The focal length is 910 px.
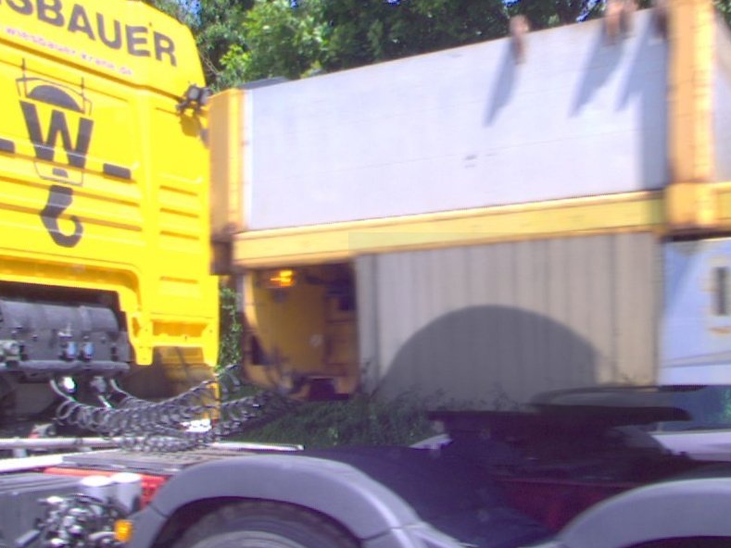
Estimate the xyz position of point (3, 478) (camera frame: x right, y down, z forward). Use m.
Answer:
(-1.60, 0.87, 4.06)

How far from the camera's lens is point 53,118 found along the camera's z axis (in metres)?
5.10

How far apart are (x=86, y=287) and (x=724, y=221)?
4.01m

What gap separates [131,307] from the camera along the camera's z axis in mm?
5465

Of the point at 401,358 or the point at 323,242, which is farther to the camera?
the point at 401,358

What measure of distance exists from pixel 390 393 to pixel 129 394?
11.2 feet

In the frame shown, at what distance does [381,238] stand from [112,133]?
3.58m

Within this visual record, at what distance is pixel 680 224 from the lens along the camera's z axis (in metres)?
1.97

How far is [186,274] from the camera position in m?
5.80

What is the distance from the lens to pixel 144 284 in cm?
554

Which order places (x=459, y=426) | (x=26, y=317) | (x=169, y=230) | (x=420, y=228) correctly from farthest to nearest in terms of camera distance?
(x=169, y=230)
(x=26, y=317)
(x=459, y=426)
(x=420, y=228)

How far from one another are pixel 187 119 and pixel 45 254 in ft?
4.63

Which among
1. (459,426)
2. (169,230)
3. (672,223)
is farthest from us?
(169,230)

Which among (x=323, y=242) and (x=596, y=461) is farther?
(x=596, y=461)

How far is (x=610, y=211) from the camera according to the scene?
2.01 meters

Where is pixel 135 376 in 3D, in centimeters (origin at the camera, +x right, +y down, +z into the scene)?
(-145, 63, 580)

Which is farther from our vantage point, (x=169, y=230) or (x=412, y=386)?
(x=169, y=230)

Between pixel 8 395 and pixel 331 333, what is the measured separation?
2699mm

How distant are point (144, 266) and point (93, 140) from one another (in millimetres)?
751

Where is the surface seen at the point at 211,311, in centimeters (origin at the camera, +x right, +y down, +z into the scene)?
(-100, 24, 599)

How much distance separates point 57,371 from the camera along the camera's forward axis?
4.88 m

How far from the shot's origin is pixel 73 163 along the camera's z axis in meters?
5.21

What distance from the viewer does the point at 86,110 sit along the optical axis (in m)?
5.33
